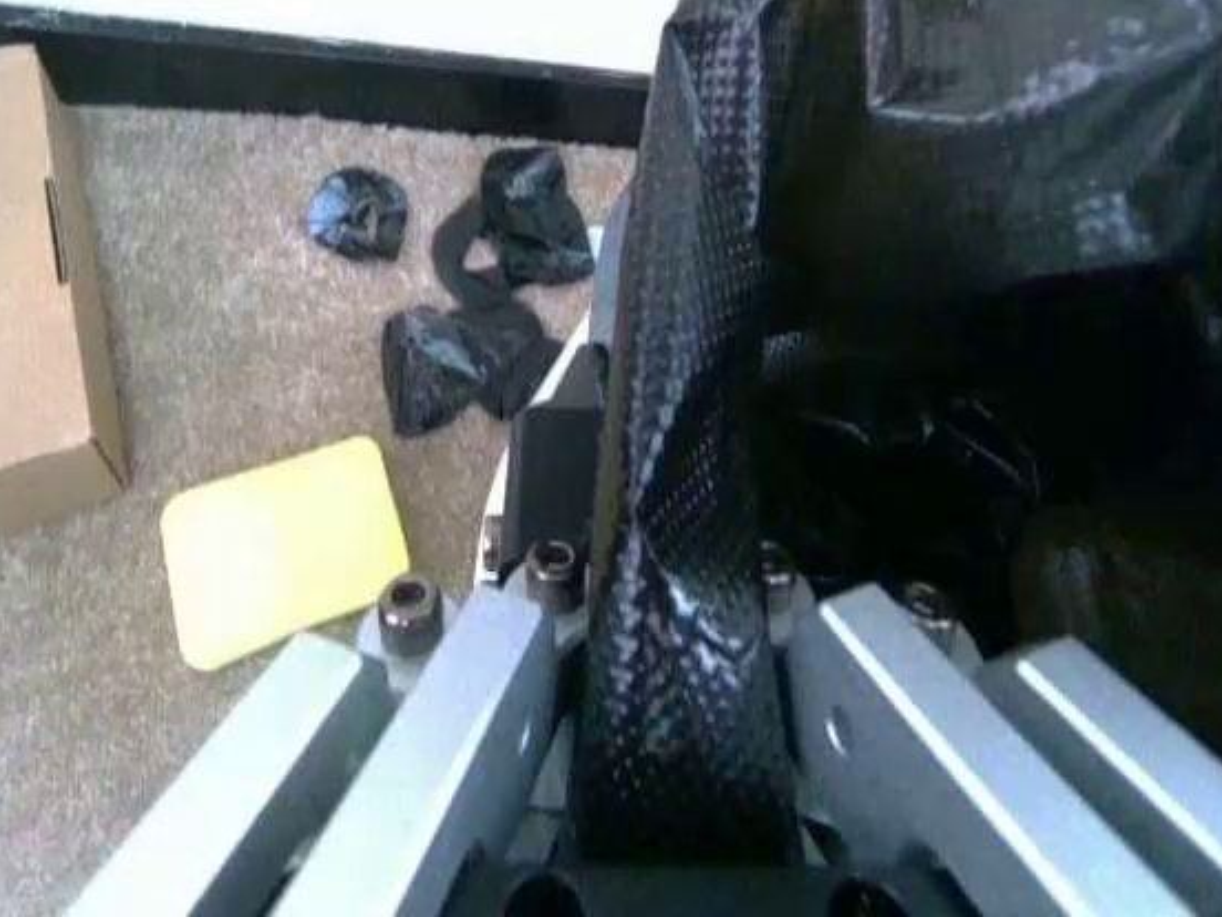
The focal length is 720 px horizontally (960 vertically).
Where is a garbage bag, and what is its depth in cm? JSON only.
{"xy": [359, 209], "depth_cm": 46.9}
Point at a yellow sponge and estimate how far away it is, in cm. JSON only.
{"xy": [280, 550], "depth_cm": 36.6}
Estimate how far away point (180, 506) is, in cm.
36.1
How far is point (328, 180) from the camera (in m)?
0.471
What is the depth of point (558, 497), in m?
0.113
